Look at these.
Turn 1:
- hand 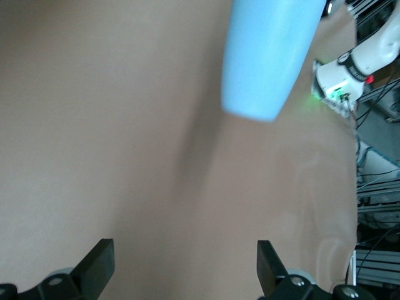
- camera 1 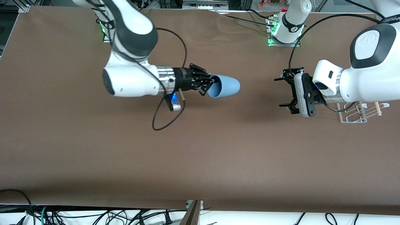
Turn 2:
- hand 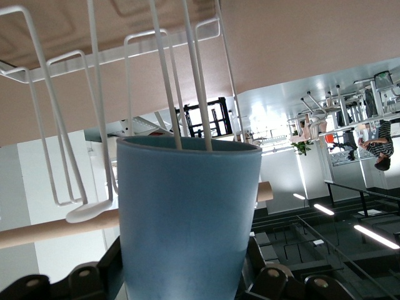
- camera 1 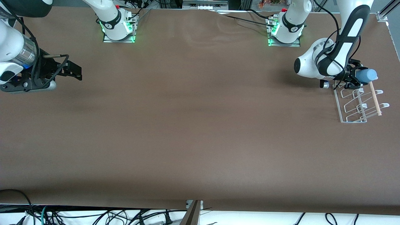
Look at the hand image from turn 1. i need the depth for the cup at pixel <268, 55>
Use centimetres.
16.6
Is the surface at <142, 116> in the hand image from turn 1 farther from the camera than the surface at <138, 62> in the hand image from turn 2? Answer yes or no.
Yes.
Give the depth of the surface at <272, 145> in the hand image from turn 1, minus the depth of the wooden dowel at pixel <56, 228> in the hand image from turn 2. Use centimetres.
57.3
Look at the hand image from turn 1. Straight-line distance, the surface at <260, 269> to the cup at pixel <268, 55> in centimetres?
13.8
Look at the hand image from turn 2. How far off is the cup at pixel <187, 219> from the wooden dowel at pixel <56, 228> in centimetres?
14.4
